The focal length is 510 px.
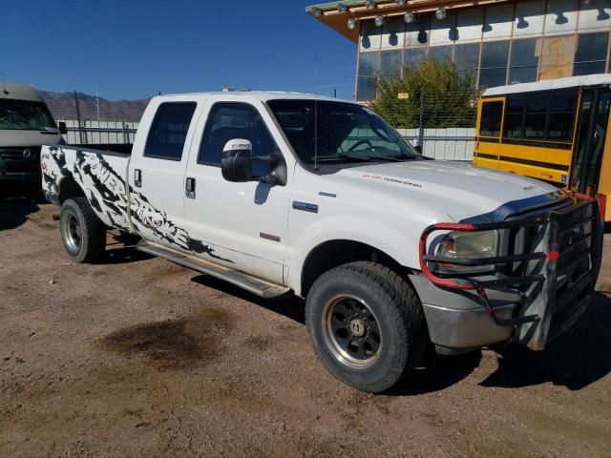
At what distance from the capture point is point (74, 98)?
16.3 meters

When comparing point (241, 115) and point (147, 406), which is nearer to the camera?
point (147, 406)

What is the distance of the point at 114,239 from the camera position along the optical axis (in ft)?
24.6

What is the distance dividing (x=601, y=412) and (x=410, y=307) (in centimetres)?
142

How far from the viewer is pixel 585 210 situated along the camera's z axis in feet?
11.4

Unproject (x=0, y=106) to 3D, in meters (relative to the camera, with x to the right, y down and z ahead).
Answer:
(-6.75, -2.71, 11.33)

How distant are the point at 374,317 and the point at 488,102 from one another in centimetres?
1043

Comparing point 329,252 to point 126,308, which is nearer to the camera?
point 329,252

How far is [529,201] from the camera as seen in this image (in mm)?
3248

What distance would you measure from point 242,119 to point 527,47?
2163 cm

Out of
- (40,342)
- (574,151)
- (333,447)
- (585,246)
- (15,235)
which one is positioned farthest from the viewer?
(574,151)

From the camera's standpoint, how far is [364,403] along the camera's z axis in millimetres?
3311

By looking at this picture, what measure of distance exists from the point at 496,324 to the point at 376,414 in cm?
93

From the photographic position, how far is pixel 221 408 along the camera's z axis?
3213 mm

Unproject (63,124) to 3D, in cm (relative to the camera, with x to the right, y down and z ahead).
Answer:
(-559, -241, 1182)

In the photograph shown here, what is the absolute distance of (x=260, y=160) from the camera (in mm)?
3838

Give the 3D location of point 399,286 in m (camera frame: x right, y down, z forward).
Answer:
(0.58, 0.35, 3.14)

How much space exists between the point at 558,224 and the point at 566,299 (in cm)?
55

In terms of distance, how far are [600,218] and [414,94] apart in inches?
737

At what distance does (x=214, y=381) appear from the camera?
3.55m

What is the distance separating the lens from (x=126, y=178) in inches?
207

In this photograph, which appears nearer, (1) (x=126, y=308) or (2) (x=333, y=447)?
(2) (x=333, y=447)

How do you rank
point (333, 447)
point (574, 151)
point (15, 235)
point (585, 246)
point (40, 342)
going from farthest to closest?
point (574, 151), point (15, 235), point (40, 342), point (585, 246), point (333, 447)
